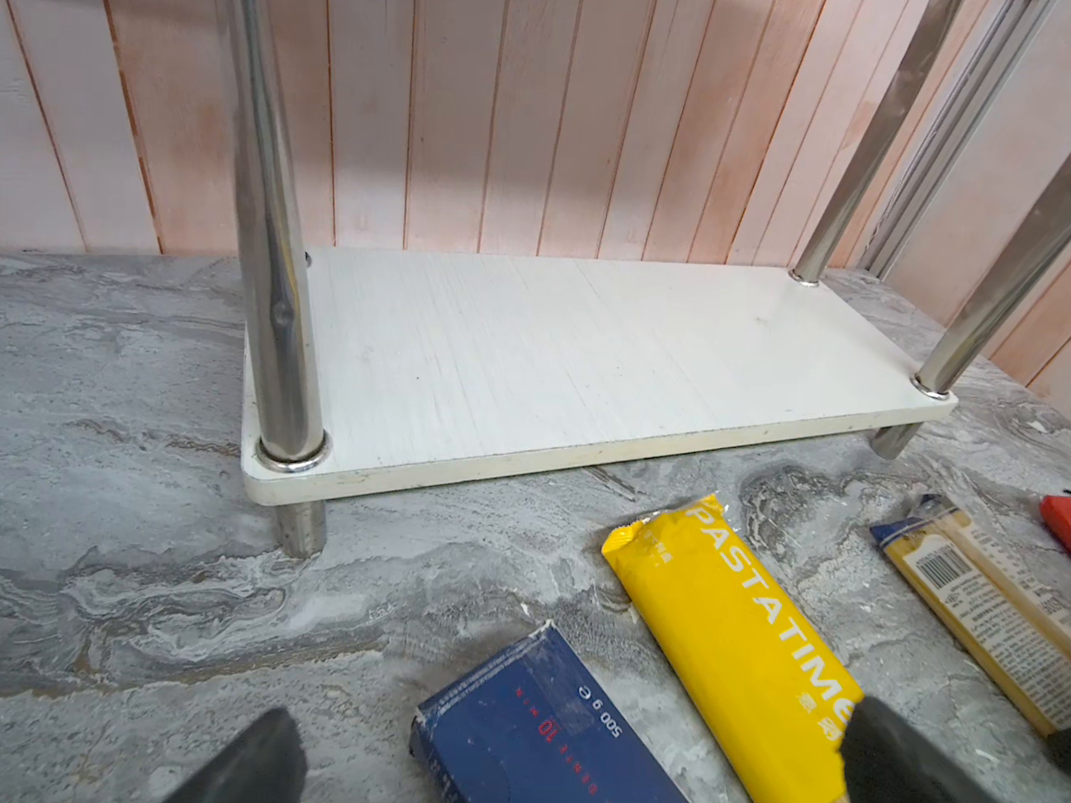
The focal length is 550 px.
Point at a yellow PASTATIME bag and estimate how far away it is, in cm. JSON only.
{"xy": [771, 687], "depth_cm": 26.5}
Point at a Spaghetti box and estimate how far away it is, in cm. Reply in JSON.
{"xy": [556, 787], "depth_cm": 20.3}
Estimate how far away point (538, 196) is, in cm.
58.6
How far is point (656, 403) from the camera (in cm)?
34.1
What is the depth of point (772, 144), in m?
0.67
